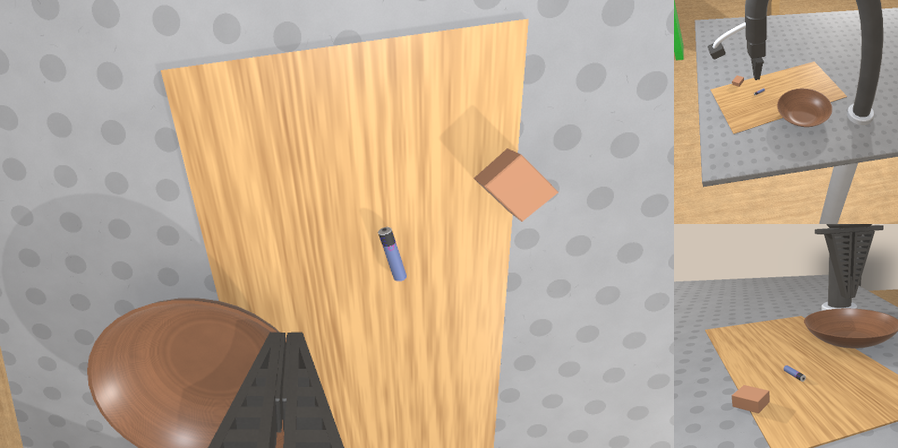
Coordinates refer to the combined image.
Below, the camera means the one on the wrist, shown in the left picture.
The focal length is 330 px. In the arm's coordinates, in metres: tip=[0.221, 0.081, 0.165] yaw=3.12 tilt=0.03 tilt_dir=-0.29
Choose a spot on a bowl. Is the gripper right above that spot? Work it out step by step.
Bowl: pixel (175, 373)
Going straight down, the gripper lands at: (302, 216)
Offset right in the image ≈ -0.122 m
Offset up in the image ≈ -0.161 m
Image right, in the arm's axes = (cos(yaw), sin(yaw)) = (cos(3.12), sin(3.12)) = (-1.000, 0.022)
Image up, in the arm's axes = (-sin(yaw), cos(yaw)) = (-0.022, -1.000)
Move = offset right · image right + offset up · image up = -0.122 · (-1.000, 0.022) + (-0.161) · (-0.022, -1.000) = (0.126, 0.158) m
New position = tip + move = (0.221, 0.081) + (0.126, 0.158) = (0.347, 0.239) m
Distance to move = √(0.126² + 0.158²) = 0.202 m
Lined up (within 0.02 m)? 0.202 ≥ 0.02, so no
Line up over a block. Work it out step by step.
Block: pixel (516, 184)
Going straight down, the gripper lands at: (302, 216)
Offset right in the image ≈ 0.143 m
Offset up in the image ≈ 0.032 m
Image right, in the arm's axes = (cos(yaw), sin(yaw)) = (cos(3.12), sin(3.12)) = (-1.000, 0.022)
Image up, in the arm's axes = (-sin(yaw), cos(yaw)) = (-0.022, -1.000)
Move = offset right · image right + offset up · image up = 0.143 · (-1.000, 0.022) + 0.032 · (-0.022, -1.000) = (-0.144, -0.029) m
New position = tip + move = (0.221, 0.081) + (-0.144, -0.029) = (0.077, 0.052) m
Distance to move = √((-0.144)² + (-0.029)²) = 0.147 m
Lined up already (within 0.02 m)? 0.147 ≥ 0.02, so no
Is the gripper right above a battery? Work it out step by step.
Battery: pixel (392, 254)
Going straight down, the gripper lands at: (302, 216)
Offset right in the image ≈ 0.069 m
Offset up in the image ≈ -0.026 m
Image right, in the arm's axes = (cos(yaw), sin(yaw)) = (cos(3.12), sin(3.12)) = (-1.000, 0.022)
Image up, in the arm's axes = (-sin(yaw), cos(yaw)) = (-0.022, -1.000)
Move = offset right · image right + offset up · image up = 0.069 · (-1.000, 0.022) + (-0.026) · (-0.022, -1.000) = (-0.068, 0.028) m
New position = tip + move = (0.221, 0.081) + (-0.068, 0.028) = (0.153, 0.109) m
Distance to move = √((-0.068)² + 0.028²) = 0.074 m
Lined up (within 0.02 m)? 0.074 ≥ 0.02, so no
